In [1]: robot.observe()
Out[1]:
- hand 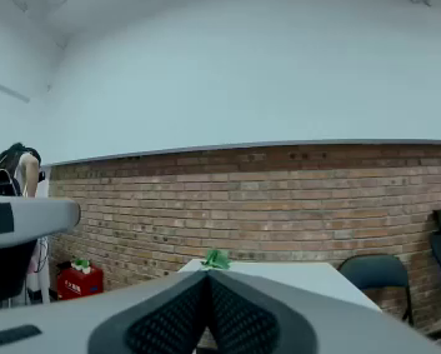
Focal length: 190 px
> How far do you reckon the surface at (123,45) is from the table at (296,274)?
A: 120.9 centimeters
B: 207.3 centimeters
B: 207.3 centimeters
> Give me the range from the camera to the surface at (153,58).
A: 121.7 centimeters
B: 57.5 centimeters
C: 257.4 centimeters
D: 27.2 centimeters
A: 121.7 centimeters
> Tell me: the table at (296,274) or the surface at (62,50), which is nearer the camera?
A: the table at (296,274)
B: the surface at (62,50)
A: the table at (296,274)
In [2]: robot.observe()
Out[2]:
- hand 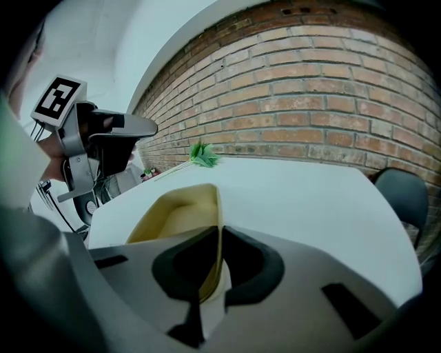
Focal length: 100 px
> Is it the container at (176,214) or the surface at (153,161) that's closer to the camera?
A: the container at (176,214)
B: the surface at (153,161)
A: the container at (176,214)
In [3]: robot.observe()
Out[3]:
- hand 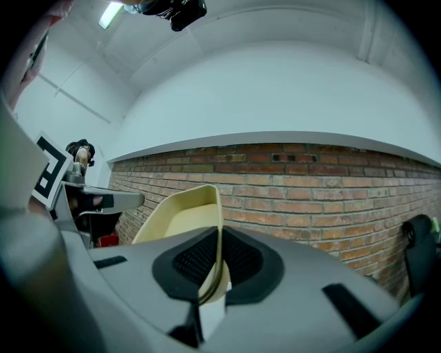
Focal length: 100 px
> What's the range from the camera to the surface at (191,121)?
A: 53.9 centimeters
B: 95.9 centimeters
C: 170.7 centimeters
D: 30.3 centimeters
A: 53.9 centimeters
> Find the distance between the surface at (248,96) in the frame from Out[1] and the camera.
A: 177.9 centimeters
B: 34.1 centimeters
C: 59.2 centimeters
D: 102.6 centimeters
D: 102.6 centimeters
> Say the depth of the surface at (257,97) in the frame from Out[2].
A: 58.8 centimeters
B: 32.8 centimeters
B: 32.8 centimeters
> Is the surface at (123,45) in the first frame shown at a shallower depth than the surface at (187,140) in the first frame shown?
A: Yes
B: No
B: No
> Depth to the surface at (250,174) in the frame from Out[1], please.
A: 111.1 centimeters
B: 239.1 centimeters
A: 111.1 centimeters
